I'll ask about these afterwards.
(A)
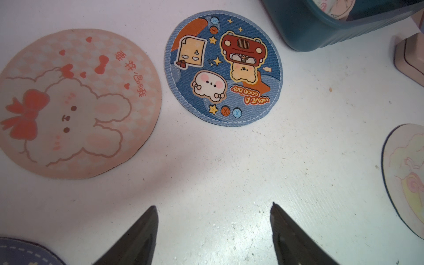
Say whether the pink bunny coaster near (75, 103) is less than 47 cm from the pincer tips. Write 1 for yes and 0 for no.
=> 1
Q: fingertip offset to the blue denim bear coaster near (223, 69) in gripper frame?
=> 1.7 cm to the right, 6.4 cm up and 17.4 cm forward to reach the blue denim bear coaster near (223, 69).
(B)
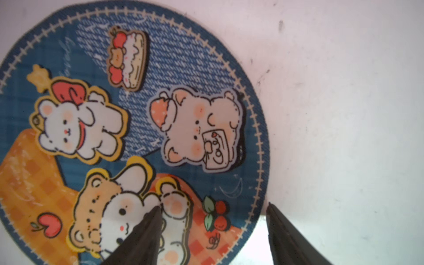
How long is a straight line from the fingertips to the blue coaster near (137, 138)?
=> 6.6 cm in a straight line.
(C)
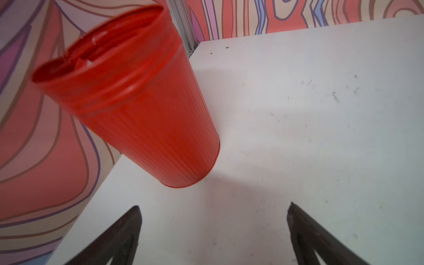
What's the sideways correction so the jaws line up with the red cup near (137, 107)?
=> Around 4.9 cm to the left.
